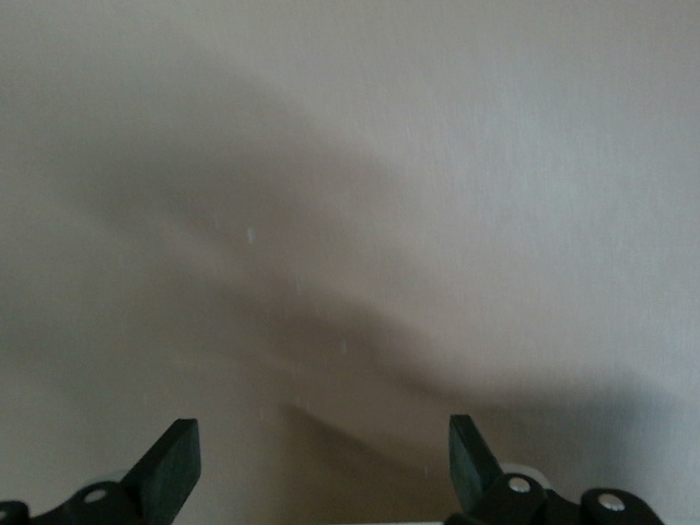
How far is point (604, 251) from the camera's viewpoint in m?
0.173

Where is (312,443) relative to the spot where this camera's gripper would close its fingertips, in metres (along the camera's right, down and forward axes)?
(-0.009, 0.021, 0.035)

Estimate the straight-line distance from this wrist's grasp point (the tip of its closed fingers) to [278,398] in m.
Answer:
0.038

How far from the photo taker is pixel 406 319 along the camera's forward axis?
0.598 feet

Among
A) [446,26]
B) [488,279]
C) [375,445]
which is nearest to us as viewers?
[446,26]

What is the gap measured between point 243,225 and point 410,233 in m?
0.068

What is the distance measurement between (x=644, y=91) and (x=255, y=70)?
0.146m

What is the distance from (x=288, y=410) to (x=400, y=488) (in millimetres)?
67

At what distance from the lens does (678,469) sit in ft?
0.651

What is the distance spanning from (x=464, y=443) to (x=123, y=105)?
172 mm

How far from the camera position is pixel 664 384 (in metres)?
0.188

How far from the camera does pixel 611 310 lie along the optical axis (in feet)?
0.588

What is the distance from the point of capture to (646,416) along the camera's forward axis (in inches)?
7.55

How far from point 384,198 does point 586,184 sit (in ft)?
0.262

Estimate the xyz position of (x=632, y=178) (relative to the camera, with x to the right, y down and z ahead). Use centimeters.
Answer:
(11.0, -3.5, 16.5)

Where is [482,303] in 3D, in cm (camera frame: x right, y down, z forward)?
(5.5, 1.5, 18.0)

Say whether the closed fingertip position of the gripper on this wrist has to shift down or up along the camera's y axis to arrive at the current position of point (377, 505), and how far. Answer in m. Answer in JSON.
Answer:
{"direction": "down", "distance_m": 0.055}

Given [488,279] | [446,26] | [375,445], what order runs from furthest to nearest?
1. [375,445]
2. [488,279]
3. [446,26]

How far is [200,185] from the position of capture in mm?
169

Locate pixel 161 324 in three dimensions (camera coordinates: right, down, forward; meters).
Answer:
(-0.084, 0.025, 0.185)

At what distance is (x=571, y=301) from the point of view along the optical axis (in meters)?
0.178

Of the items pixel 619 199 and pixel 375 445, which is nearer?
pixel 619 199

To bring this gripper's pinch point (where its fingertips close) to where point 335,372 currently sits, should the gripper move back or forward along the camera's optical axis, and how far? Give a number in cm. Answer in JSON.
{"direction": "forward", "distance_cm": 2.5}

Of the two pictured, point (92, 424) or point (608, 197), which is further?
point (92, 424)

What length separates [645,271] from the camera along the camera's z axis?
6.88 inches

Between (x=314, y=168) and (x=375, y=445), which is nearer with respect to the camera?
(x=314, y=168)

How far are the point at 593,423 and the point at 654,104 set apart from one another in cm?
13.8
